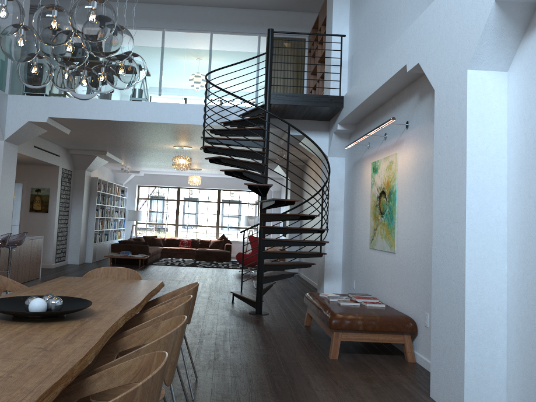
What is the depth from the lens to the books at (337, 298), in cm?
627.1
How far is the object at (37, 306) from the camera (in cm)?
293.0
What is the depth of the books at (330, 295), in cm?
658.8
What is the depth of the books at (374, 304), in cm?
598.7
